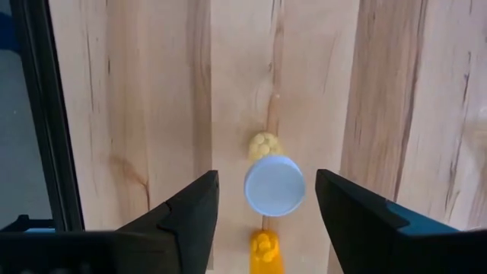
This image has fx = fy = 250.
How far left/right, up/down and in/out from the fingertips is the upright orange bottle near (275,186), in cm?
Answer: 0.1 cm to the right, 0.1 cm down and 0.4 cm back, relative to the hand.
